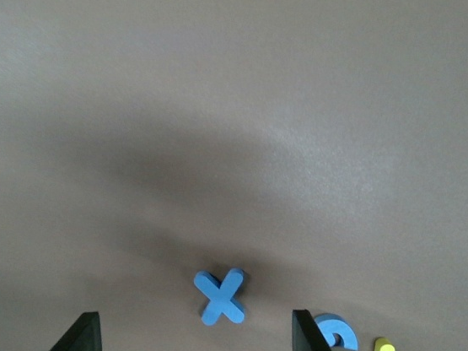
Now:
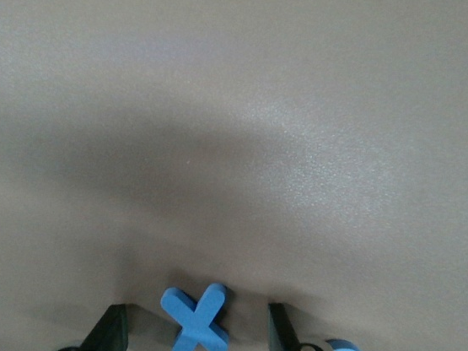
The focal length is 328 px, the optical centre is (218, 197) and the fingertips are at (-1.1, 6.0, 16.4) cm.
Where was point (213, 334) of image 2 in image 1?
[234, 306]
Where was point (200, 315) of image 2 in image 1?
[223, 291]
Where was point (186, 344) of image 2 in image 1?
[212, 313]
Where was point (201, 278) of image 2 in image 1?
[222, 260]
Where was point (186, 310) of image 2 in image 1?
[213, 287]
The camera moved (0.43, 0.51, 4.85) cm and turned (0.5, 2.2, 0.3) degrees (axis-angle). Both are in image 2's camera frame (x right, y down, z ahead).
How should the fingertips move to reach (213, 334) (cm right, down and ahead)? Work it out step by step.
Match in image 1: (234, 306)
Lens distortion: small
With the camera's turn undone = (234, 306) rotated by (-0.5, -2.2, -0.3) degrees = (222, 309)
Shift in y = 309 − 334 = -25 px
Pixels from centre = 309 − 197 = 112 px
Depth = (focal length × move down − pixels from centre × move ahead) ÷ shift = (328 × 0.51 − 112 × 4.85) ÷ (-25) = (167.28 − 543.2) ÷ (-25) = -375.92 ÷ (-25) = 15.0 cm
Right of the camera = (x − centre x) × depth ÷ focal length = (213 − 218) × 15.0 ÷ 328 = -0.2 cm
Down from the camera = (y − centre y) × depth ÷ focal length = (334 − 197) × 15.0 ÷ 328 = 6.3 cm
From the fingertips = (right, down, depth) − fingertips = (-0.2, 6.3, 15.0) − (-1.1, 6.0, 16.4) = (0.9, 0.3, -1.4) cm
Between the fingers? yes
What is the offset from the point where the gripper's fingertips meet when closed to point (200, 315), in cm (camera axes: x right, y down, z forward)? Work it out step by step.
Match in image 1: (223, 291)
Lens distortion: small
With the camera's turn undone = (223, 291) rotated by (-0.5, -2.2, -0.3) degrees = (211, 294)
Shift in y = 294 − 315 = -21 px
Pixels from centre = 294 − 197 = 97 px
Depth = (focal length × move down − pixels from centre × move ahead) ÷ shift = (328 × 0.51 − 97 × 4.85) ÷ (-21) = (167.28 − 470.45) ÷ (-21) = -303.17 ÷ (-21) = 14.4 cm
Right of the camera = (x − centre x) × depth ÷ focal length = (200 − 218) × 14.4 ÷ 328 = -0.8 cm
Down from the camera = (y − centre y) × depth ÷ focal length = (315 − 197) × 14.4 ÷ 328 = 5.2 cm
From the fingertips = (right, down, depth) − fingertips = (-0.8, 5.2, 14.4) − (-1.1, 6.0, 16.4) = (0.3, -0.8, -2.0) cm
Between the fingers? yes
